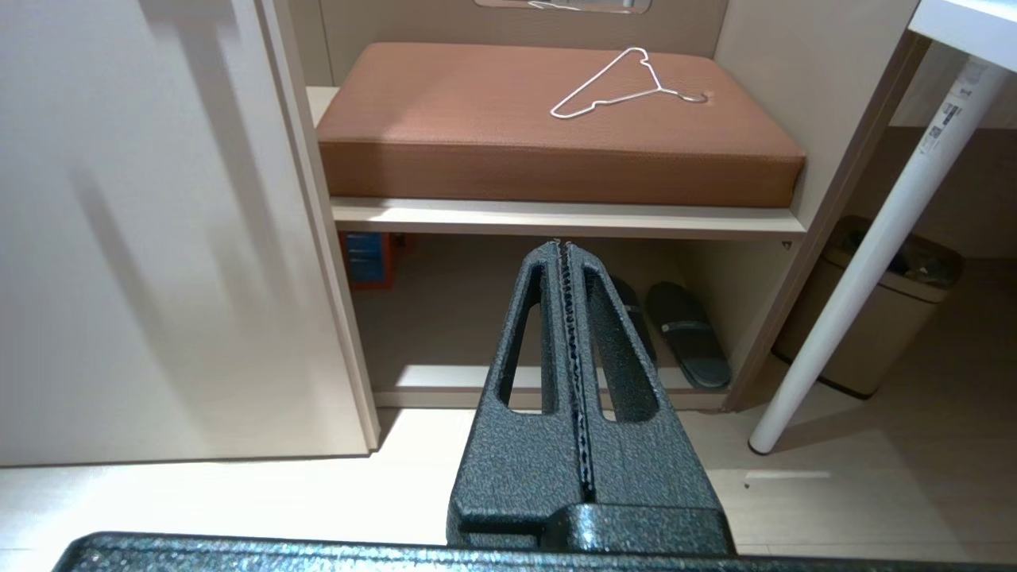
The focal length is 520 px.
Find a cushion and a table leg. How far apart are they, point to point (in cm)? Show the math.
Cushion: at (493, 136), depth ≈ 70.3 cm
Table leg: at (882, 238), depth ≈ 63.2 cm
Difference in the image plane ≈ 50.6 cm
Depth difference = 70.3 - 63.2 = 7.1 cm
Distance = sqrt(difference in the image plane^2 + depth difference^2) = sqrt(50.6^2 + 7.1^2) = 51.1 cm
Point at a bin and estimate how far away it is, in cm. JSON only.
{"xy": [882, 309], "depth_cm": 91.3}
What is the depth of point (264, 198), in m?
0.568
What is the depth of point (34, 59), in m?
0.465
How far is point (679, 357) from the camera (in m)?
0.974
